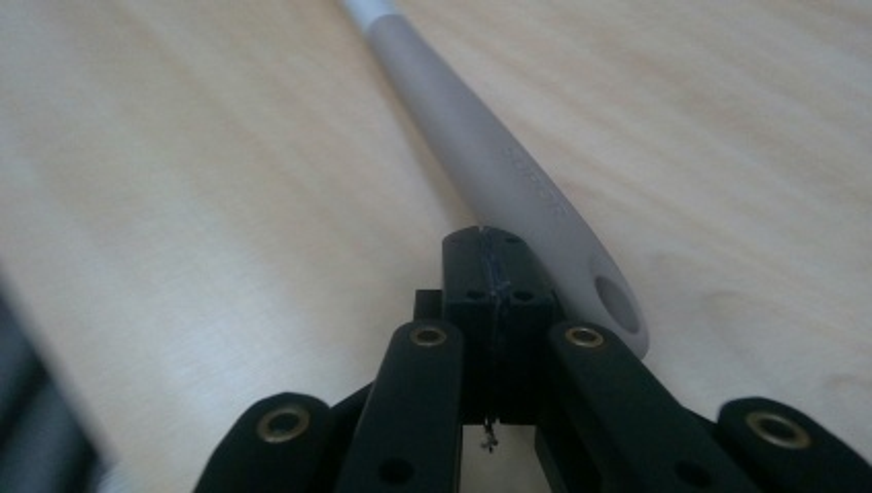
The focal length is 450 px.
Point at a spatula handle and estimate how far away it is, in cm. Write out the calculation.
Location: (484, 144)
Endpoints: (464, 201), (525, 151)
Span in pixels = √((525 - 464)² + (201 - 151)²) = 79 px
Real span ≈ 1.7 cm
Depth = focal length × real span / span in pixels = 450 × 1.7 / 79 = 9.7 cm
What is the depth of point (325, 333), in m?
0.113
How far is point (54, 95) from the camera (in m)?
0.151
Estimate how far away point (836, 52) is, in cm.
14.2
